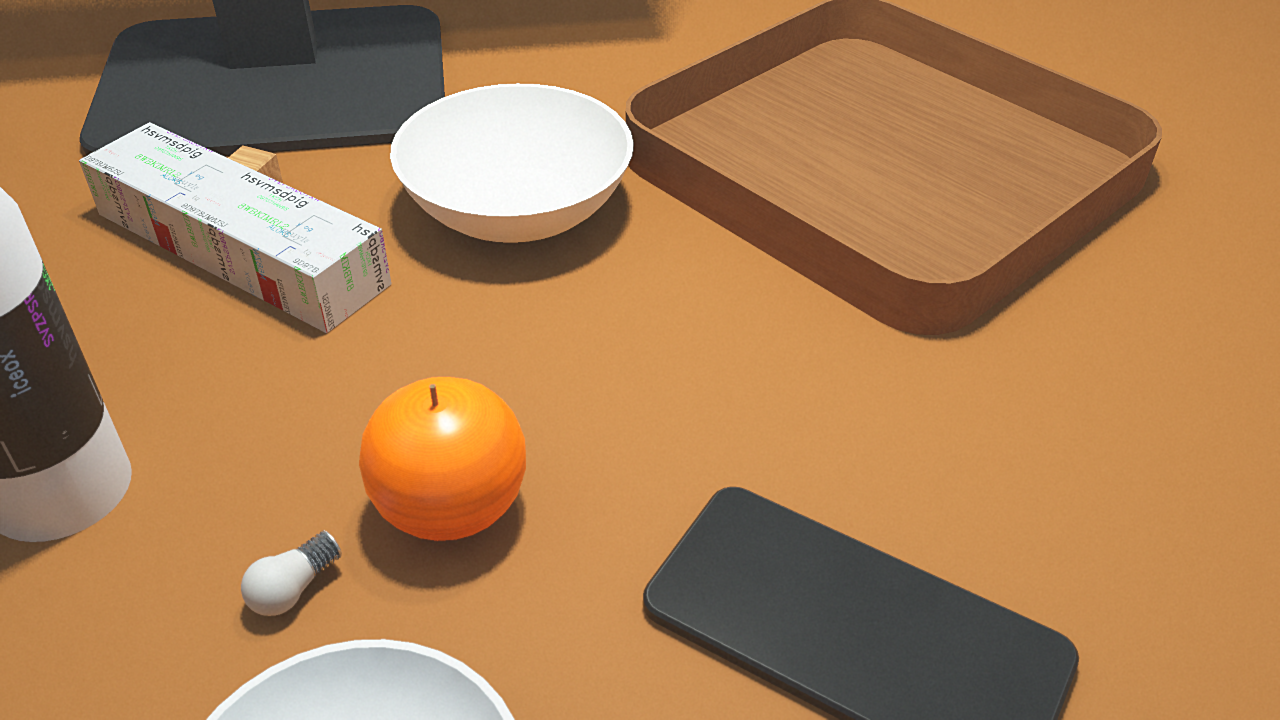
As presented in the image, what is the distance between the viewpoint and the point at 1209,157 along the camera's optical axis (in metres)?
0.71

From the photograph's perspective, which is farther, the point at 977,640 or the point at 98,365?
the point at 98,365

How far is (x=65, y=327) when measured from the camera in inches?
17.72

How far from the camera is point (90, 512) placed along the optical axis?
0.49 meters

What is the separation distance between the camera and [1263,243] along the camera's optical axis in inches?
25.34

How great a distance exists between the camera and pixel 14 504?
467mm

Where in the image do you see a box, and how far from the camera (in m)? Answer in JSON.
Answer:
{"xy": [239, 225], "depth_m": 0.584}

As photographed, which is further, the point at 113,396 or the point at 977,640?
the point at 113,396

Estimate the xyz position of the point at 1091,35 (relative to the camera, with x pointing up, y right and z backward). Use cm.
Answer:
(23.1, 32.2, -82.1)

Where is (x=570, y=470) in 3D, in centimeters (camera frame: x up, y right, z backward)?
(-4.9, -3.1, -51.6)

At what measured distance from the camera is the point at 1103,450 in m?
0.53

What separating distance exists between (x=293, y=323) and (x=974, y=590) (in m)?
0.35

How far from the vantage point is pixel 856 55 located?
0.79m

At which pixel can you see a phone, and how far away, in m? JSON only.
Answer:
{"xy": [851, 621], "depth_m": 0.449}

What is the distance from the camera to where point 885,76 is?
0.77 metres

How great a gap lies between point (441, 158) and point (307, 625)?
30.6 cm

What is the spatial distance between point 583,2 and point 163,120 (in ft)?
1.02

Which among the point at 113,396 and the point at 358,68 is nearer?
the point at 113,396

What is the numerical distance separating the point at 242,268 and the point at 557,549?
0.24 m
